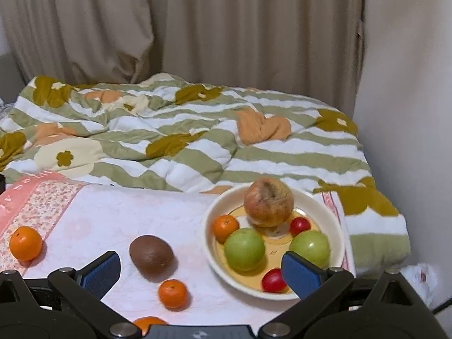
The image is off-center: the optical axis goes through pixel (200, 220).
Tell me the coordinates of the kiwi in the camera's frame of reference, where the axes are x right, y down, z forward, in centimeters.
(-5.9, 7.5, 31.6)

Provide the 3D position vector of the brownish apple in the camera's frame, axes x right, y down, z forward, in centimeters.
(9.2, 0.9, 34.0)

